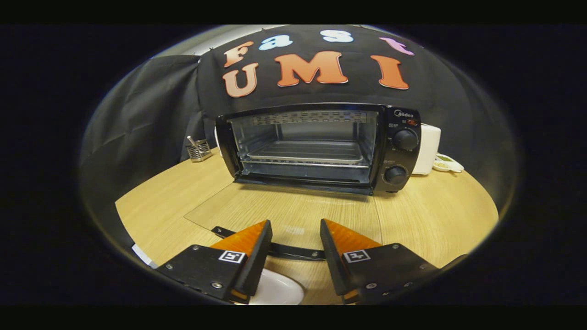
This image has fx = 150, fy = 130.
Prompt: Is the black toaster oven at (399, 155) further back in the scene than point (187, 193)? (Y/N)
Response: N

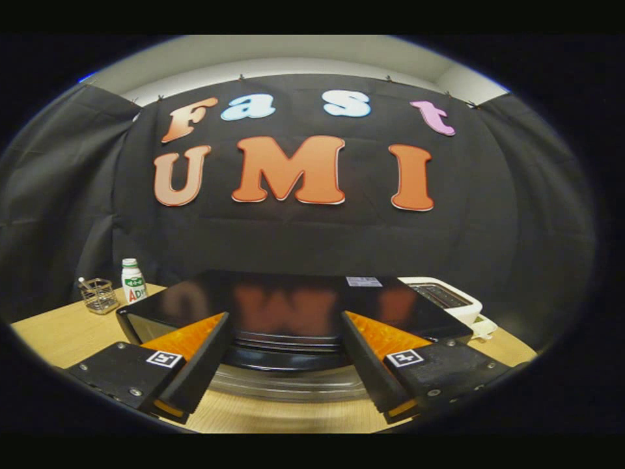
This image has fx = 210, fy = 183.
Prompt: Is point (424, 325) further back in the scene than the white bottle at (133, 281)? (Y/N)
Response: N

